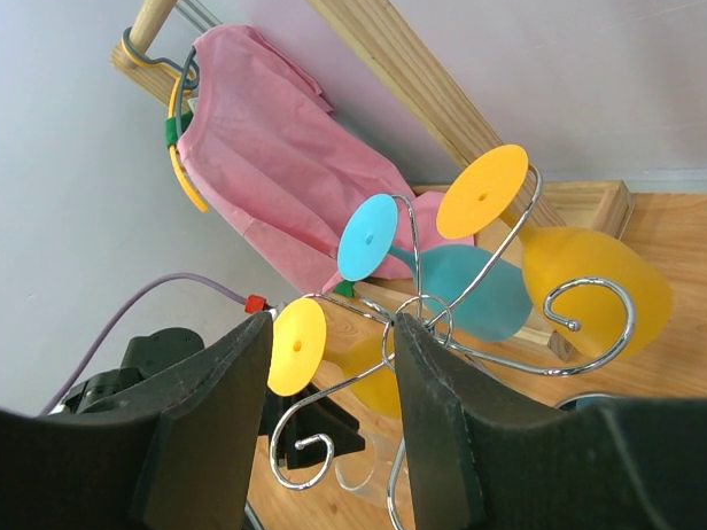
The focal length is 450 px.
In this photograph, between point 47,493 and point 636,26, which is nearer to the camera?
point 47,493

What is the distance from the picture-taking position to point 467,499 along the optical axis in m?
0.061

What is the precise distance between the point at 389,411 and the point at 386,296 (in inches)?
14.80

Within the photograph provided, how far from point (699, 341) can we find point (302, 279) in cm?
51.5

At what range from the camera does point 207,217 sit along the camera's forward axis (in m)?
0.914

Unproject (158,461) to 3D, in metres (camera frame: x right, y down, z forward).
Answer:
(-0.027, 0.028, 0.062)

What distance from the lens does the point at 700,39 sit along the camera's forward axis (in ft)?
1.349

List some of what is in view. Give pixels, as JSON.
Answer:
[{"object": "wine glass rack", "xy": [584, 326]}, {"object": "hanger", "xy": [184, 181]}]

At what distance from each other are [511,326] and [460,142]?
176mm

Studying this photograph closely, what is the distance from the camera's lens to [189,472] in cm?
7.5

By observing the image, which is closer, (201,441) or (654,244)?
(201,441)

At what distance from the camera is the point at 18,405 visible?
0.781 metres

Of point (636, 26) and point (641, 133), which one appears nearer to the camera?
point (636, 26)

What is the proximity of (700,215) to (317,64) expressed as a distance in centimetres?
62.2

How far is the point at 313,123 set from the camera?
2.725ft

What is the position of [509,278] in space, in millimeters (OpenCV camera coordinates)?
(136, 12, 390)

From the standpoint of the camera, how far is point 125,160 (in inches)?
32.04

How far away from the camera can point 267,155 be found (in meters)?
0.732
